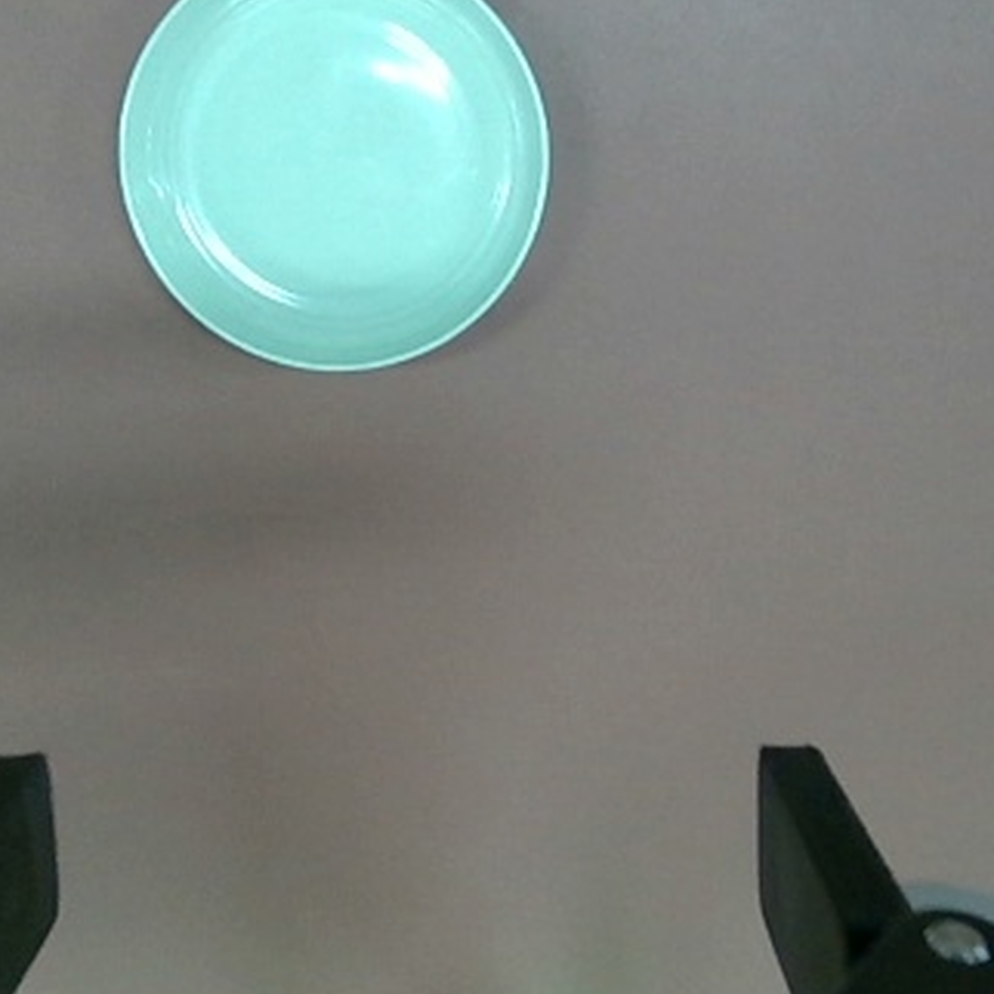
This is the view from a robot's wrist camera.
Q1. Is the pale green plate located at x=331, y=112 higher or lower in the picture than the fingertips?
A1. The pale green plate located at x=331, y=112 is higher in the picture.

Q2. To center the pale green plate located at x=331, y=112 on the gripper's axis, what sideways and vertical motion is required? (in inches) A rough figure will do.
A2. Move the gripper 2 inches to the left and 5 inches up.

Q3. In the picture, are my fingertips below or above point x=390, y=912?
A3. In the picture, the fingertips are above point x=390, y=912.

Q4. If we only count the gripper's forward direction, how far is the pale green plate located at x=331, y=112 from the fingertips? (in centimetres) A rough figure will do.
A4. Roughly 42 centimetres.

